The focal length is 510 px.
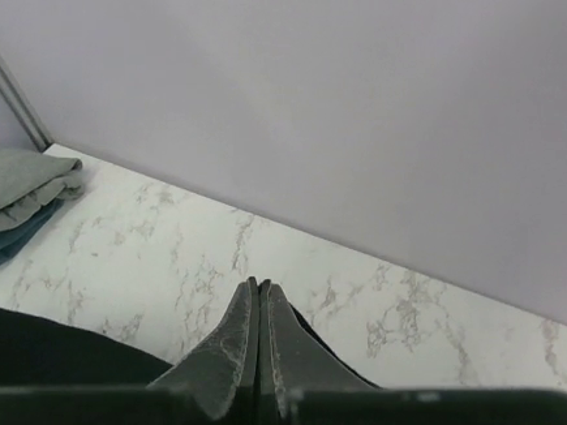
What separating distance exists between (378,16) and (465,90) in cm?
10.1

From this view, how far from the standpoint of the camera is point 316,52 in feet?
1.68

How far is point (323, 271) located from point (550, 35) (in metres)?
0.41

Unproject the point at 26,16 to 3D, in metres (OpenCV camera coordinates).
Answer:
(-0.377, -0.288, 0.738)

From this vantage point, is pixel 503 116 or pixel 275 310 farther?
pixel 503 116

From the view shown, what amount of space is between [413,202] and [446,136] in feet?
0.36

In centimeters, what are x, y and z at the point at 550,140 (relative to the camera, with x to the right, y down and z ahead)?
(23.1, -6.2, 44.7)

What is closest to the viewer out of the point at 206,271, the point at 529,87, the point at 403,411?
the point at 403,411

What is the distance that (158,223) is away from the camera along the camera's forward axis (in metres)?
0.81

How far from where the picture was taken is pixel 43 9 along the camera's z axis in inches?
27.78

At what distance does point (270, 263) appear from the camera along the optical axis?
721 millimetres

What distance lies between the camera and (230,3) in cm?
52.3

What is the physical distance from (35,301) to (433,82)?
62.3 cm

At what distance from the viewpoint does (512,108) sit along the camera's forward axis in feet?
1.46

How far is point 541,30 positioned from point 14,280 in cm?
76.0

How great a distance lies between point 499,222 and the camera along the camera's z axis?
0.54 m

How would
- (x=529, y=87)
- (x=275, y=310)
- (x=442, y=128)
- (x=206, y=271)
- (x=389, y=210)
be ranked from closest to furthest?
(x=275, y=310) < (x=529, y=87) < (x=442, y=128) < (x=389, y=210) < (x=206, y=271)

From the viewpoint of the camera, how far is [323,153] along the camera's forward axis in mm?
613

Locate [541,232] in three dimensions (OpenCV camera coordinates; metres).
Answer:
(0.263, 0.021, 0.524)

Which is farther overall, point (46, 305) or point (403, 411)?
point (46, 305)

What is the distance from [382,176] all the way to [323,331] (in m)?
0.21

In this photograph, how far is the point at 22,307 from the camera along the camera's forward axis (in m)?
0.73

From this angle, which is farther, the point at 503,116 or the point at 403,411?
the point at 503,116
